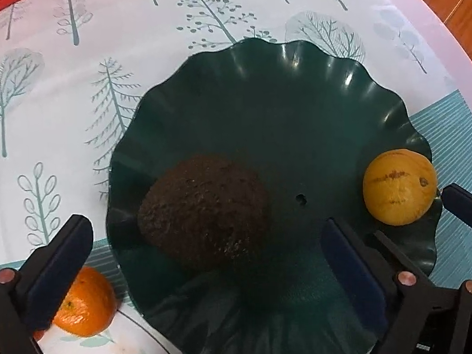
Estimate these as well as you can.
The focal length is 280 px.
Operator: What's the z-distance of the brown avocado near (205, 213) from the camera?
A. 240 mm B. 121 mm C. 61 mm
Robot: B. 121 mm
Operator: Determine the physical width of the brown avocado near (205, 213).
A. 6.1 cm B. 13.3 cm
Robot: A. 6.1 cm
